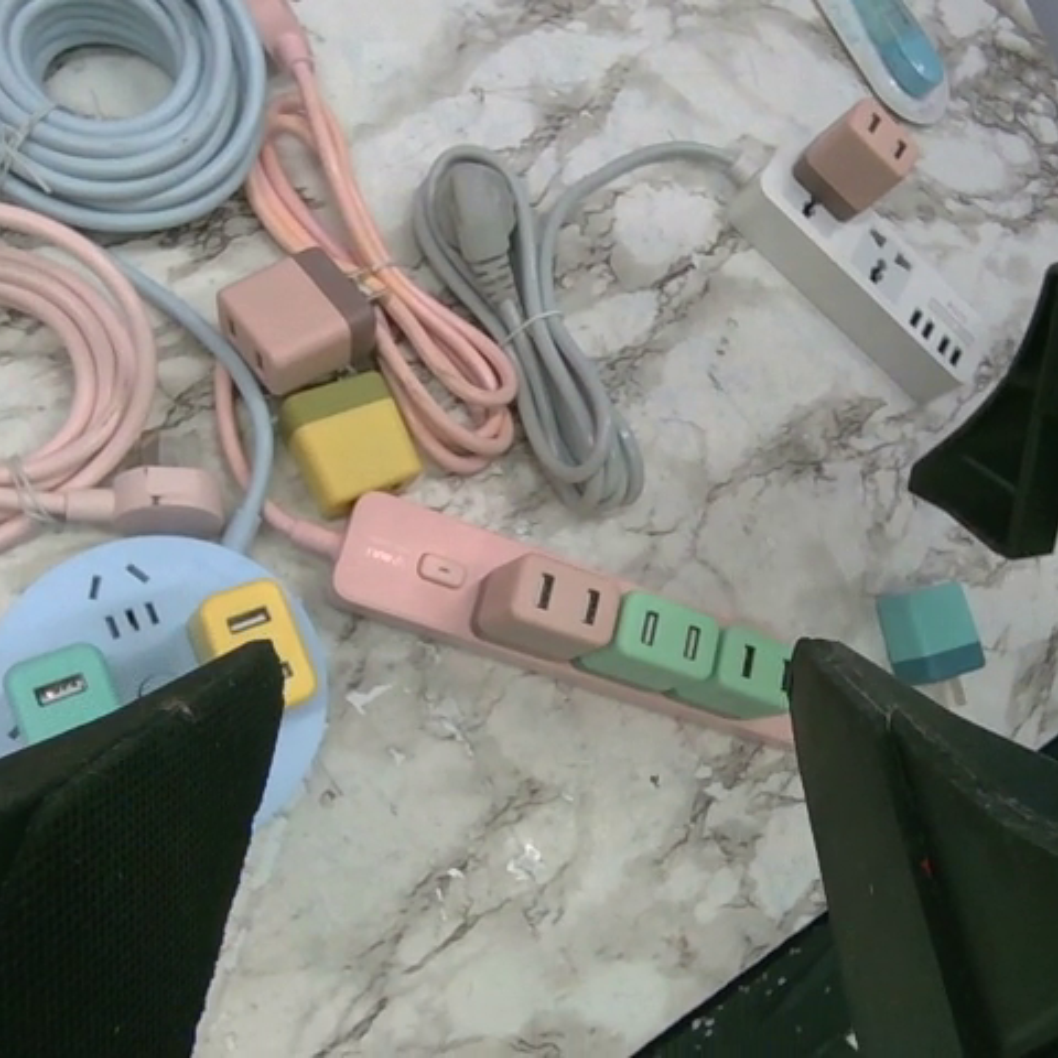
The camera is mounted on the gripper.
(1) If I crop a thin strip at a time from the right side, which of the yellow adapter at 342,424 or the white power strip at 849,263 stays in the picture longer?
Solution: The yellow adapter.
(2) If someone behind the camera can't find the round blue socket hub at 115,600, should I say check to the left or right of the yellow adapter?
Solution: Left.
(3) Of the two sideways gaps around the round blue socket hub, is the gap to the left border the smaller one?
Solution: Yes.
(4) If the white power strip at 849,263 and the pink power strip at 419,556 were accidentally swapped, on which side of the white power strip at 849,263 would the pink power strip at 419,556 then be, right or left?
Solution: Right.
(5) Suppose a radar at the camera lens pinged once. Would the echo off the white power strip at 849,263 arrive before the echo off the round blue socket hub?
Solution: No.
